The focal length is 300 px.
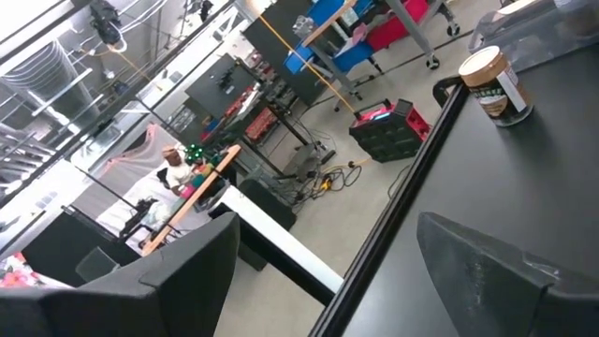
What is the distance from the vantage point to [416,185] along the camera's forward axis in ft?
1.753

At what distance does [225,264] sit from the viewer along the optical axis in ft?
0.295

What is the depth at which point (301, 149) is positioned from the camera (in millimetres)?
3645

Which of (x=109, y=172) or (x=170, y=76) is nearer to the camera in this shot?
(x=109, y=172)

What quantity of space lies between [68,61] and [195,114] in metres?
1.500

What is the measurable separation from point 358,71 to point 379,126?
8.806ft

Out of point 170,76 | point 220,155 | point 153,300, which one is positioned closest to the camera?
point 153,300

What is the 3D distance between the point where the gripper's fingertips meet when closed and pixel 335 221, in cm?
228.0

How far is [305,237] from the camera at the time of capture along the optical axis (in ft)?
8.220

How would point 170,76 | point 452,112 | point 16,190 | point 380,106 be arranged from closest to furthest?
point 452,112 → point 380,106 → point 16,190 → point 170,76

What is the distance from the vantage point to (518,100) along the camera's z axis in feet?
1.440

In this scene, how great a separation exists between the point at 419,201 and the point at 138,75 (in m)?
4.255

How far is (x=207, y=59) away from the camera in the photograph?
166.90 inches

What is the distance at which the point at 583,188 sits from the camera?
323mm

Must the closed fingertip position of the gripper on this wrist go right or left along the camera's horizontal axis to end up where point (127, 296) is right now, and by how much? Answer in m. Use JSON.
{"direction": "left", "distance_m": 0.039}

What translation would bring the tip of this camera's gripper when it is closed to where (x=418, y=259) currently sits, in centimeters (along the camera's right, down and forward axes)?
(15.2, 10.4, 31.1)

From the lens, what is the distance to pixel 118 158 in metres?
3.380

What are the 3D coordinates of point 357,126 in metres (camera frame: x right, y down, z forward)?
(0.409, -0.326, 2.229)

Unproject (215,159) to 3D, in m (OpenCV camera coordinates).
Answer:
(-0.812, -0.109, 2.848)

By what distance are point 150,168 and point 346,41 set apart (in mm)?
2682

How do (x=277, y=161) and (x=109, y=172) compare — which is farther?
(x=277, y=161)

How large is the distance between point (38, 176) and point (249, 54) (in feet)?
10.129

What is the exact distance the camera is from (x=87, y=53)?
3614mm

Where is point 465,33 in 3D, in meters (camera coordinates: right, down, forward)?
(1.585, -1.339, 2.915)

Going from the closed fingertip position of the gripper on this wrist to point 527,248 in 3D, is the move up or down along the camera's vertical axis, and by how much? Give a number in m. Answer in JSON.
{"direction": "down", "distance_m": 0.064}

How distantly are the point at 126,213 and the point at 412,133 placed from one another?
9.751ft

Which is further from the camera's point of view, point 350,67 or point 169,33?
point 169,33
